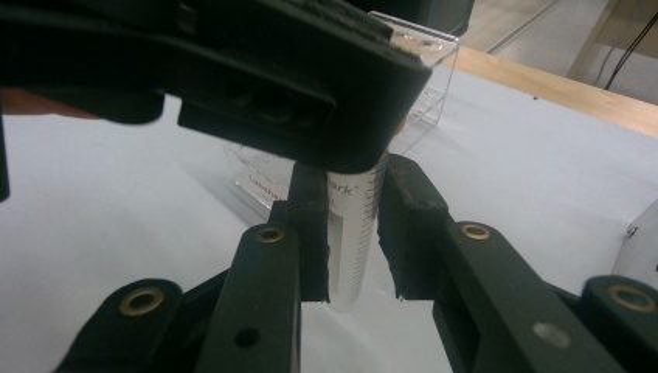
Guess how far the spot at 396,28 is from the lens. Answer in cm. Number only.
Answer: 24.7
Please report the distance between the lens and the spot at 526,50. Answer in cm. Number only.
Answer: 186.8
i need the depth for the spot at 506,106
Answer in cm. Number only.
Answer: 30.2
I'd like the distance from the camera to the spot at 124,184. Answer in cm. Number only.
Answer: 24.1
